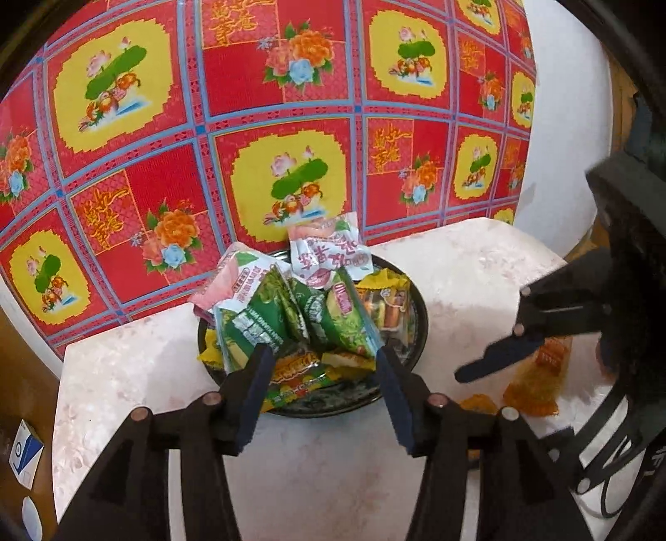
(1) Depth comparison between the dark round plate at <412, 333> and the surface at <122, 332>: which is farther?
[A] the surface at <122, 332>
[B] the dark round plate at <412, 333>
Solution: A
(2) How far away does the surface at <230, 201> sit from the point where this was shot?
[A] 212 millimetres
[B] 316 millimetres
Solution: A
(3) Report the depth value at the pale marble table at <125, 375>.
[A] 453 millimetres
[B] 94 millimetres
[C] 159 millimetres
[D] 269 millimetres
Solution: C
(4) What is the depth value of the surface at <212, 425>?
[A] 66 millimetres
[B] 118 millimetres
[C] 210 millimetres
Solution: A
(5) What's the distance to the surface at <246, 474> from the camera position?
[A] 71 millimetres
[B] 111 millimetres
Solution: B
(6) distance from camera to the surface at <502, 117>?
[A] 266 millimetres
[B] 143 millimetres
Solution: A
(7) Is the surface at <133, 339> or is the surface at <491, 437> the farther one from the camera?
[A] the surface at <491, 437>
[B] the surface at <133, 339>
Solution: B
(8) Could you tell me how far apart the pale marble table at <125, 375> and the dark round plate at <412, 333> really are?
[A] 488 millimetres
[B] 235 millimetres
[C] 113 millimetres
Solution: B
